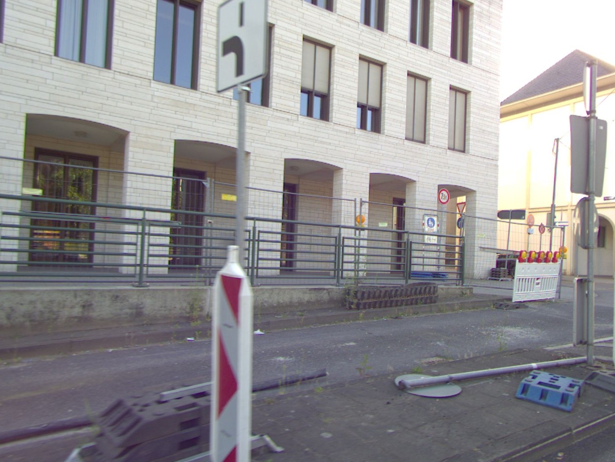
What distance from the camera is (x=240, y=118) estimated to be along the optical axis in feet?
9.59

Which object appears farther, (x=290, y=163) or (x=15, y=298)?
(x=290, y=163)

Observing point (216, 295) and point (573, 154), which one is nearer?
point (573, 154)

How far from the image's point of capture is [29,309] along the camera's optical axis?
231 inches

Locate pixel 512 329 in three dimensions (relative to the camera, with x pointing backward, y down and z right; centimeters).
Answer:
(-773, 161, 350)

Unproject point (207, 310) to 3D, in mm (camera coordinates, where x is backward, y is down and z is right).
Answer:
(-7352, 1282, -1692)

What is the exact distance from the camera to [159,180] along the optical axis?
12.0 meters

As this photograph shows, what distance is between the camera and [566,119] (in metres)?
5.40

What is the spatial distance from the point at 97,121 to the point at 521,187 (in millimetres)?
29199

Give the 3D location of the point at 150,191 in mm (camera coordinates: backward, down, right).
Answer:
(-11815, -1034, -4289)

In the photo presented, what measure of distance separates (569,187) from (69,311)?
6.67m

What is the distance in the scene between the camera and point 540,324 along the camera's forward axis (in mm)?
8152

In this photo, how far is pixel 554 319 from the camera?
8.92m

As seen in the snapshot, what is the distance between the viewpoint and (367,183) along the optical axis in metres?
19.8

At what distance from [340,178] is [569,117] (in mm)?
10322

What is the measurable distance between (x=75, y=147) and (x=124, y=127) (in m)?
2.90

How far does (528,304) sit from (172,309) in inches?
330

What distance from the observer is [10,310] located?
5.71 meters

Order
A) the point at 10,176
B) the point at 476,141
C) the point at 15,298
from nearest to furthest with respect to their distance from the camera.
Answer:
1. the point at 15,298
2. the point at 10,176
3. the point at 476,141

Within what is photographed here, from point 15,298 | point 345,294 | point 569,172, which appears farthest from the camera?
point 345,294

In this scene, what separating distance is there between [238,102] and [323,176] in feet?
50.9

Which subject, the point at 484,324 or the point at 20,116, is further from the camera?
the point at 20,116

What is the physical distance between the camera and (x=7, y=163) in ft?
32.7
